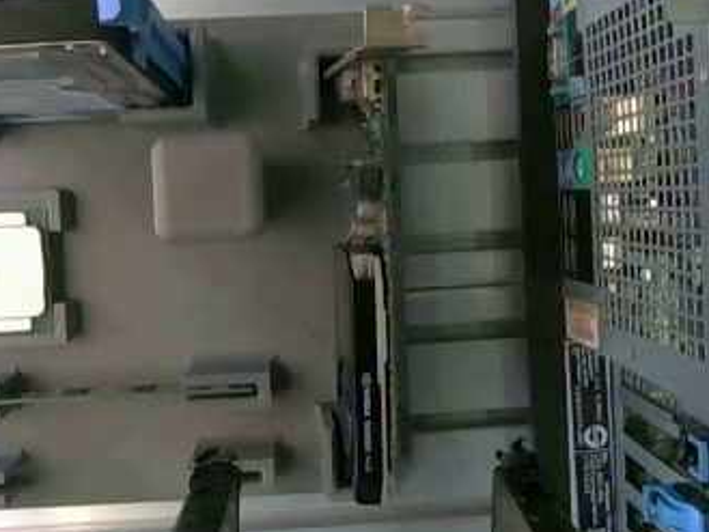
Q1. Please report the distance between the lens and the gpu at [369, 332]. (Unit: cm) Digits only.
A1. 29.5

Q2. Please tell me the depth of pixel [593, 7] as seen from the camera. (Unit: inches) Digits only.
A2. 12.1

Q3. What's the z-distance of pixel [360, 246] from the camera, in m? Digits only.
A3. 0.309

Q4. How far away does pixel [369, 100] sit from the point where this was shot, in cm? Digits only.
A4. 29.1

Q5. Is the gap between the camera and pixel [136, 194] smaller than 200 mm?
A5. No

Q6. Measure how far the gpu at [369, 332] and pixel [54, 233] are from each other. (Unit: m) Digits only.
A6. 0.148

